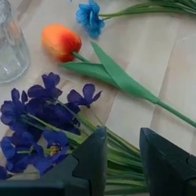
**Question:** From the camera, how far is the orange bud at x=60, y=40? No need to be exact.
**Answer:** 22 cm

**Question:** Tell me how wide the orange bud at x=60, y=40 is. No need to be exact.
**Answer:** 4 cm

